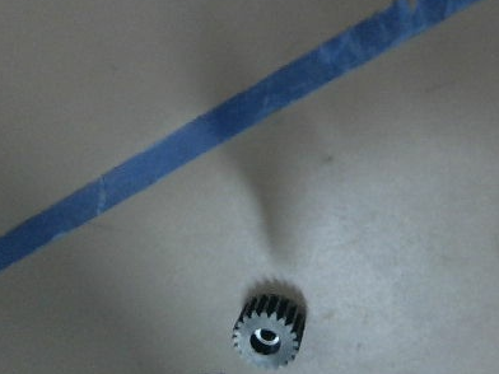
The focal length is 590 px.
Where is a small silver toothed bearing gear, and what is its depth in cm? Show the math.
Position in the image: (269, 330)
Edge pixels: (253, 364), (285, 299)
Apparent size = √((285 - 253)² + (364 - 299)²) = 72 px
Real size ≈ 2.3 cm
Depth = focal length · real size / apparent size = 590 · 2.3 / 72 = 18.8 cm
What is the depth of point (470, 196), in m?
0.172
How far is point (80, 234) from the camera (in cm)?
19.3
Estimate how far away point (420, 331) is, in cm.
19.0
